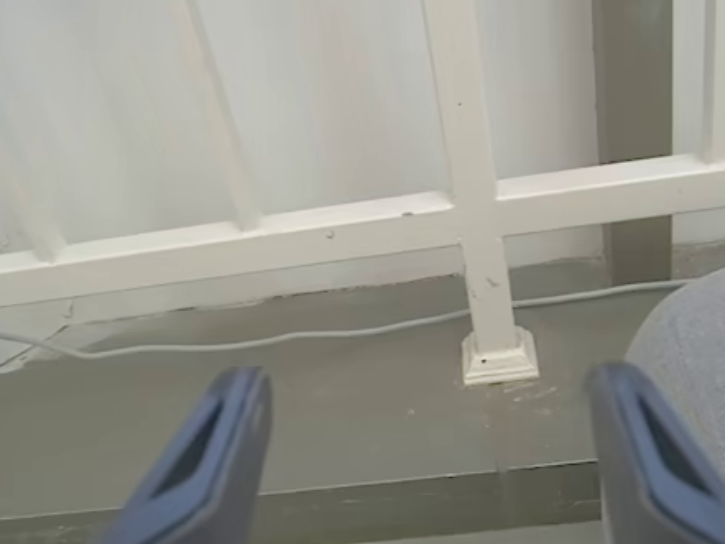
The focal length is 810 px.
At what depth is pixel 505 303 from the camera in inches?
29.12

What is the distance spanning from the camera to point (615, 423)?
94 mm

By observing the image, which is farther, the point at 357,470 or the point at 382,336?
the point at 382,336

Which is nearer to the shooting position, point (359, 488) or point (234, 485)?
point (234, 485)

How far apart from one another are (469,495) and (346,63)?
1.602 ft

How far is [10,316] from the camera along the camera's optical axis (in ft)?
3.241

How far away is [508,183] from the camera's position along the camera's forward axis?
2.308ft

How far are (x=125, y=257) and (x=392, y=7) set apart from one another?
15.03 inches

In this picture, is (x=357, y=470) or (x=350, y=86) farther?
(x=350, y=86)

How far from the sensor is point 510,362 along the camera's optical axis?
76.4 cm

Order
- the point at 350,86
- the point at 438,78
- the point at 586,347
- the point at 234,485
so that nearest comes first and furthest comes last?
the point at 234,485 → the point at 438,78 → the point at 586,347 → the point at 350,86

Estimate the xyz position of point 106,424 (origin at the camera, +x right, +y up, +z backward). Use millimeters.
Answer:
(-266, -161, -841)

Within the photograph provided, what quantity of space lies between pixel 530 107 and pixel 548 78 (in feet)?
0.124

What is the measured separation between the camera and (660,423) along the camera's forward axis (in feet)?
0.299

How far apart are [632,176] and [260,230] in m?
0.326

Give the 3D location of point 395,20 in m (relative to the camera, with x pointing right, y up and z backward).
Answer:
(0.037, 0.267, -0.869)

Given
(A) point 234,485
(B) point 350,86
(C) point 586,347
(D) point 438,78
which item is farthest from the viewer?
(B) point 350,86

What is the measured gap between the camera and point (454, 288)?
3.047 feet

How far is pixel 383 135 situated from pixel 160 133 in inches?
10.30

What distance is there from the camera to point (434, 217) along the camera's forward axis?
69.9 cm

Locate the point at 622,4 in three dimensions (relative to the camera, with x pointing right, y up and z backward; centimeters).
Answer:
(25.5, 26.1, -78.5)

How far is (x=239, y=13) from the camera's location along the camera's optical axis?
2.893ft

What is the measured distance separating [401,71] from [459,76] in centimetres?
26.6
